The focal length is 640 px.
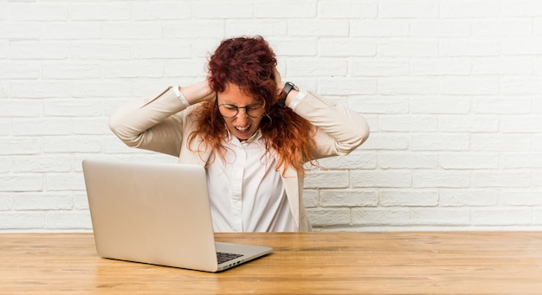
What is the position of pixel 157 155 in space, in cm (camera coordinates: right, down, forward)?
(-50, 3, 281)

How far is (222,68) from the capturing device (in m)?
2.16

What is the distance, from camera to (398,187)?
2824mm

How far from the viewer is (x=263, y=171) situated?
235 centimetres

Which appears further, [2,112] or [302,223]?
[2,112]

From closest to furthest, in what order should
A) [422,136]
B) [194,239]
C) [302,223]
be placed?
[194,239] → [302,223] → [422,136]

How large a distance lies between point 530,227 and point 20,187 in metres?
2.26

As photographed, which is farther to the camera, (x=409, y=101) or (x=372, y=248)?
(x=409, y=101)

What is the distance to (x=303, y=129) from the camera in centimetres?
240

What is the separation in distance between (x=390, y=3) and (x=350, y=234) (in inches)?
49.2

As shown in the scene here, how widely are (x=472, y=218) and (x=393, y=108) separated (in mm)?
613

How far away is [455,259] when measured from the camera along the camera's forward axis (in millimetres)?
1603

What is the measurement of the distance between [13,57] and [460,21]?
1.93m

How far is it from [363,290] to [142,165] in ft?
1.90

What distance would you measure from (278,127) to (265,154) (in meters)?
0.12

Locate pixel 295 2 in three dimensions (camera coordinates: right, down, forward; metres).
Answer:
(0.10, -0.61, 2.71)

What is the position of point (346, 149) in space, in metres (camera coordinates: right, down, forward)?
(0.28, 0.01, 2.38)

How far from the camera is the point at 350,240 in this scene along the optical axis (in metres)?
1.80

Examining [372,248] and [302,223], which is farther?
[302,223]

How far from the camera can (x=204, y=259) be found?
1468 mm

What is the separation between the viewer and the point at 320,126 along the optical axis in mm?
2332

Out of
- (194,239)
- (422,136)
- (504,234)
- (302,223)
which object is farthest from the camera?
(422,136)

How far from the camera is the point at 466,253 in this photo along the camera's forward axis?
1657mm
